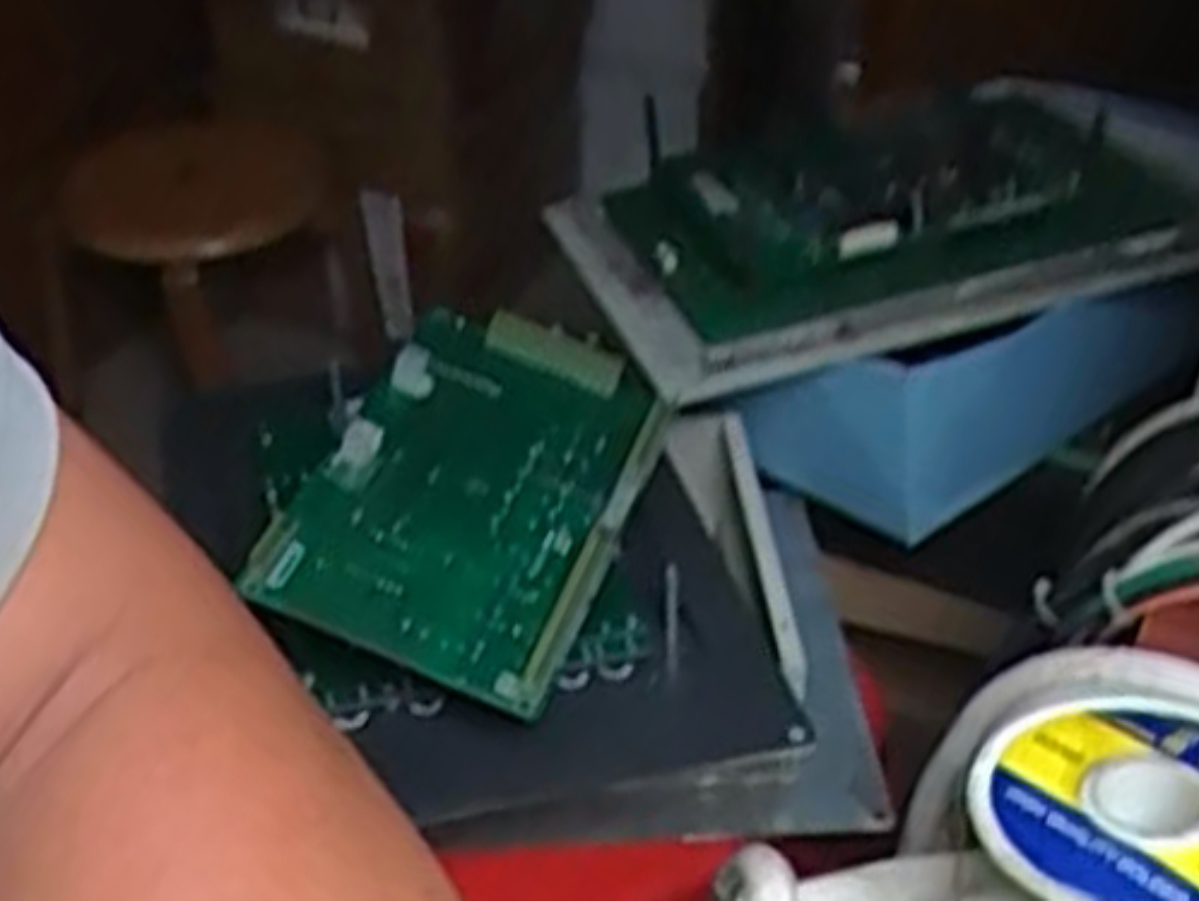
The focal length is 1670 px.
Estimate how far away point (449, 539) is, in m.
0.666
